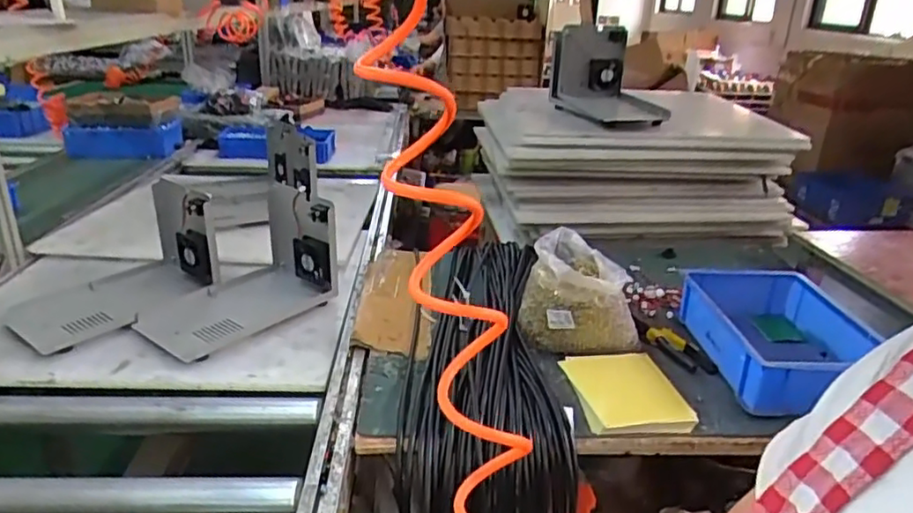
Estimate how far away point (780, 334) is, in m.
0.908
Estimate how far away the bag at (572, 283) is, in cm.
98.6
